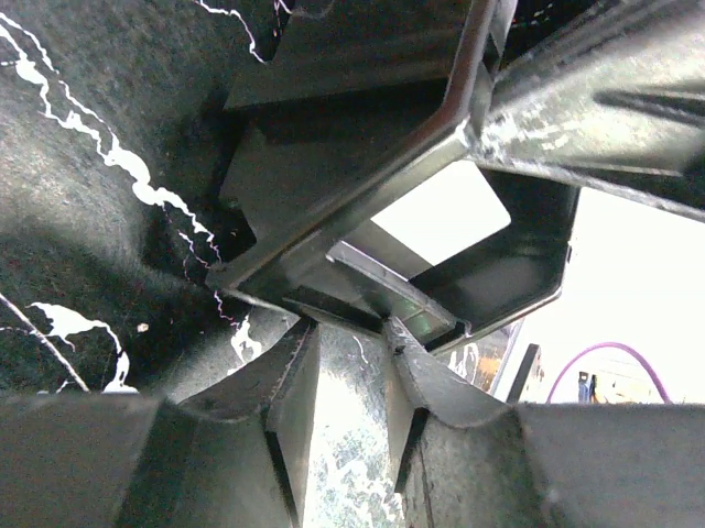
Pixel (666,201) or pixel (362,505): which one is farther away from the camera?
pixel (362,505)
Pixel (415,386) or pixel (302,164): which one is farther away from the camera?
pixel (302,164)
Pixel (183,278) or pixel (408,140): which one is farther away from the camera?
pixel (183,278)
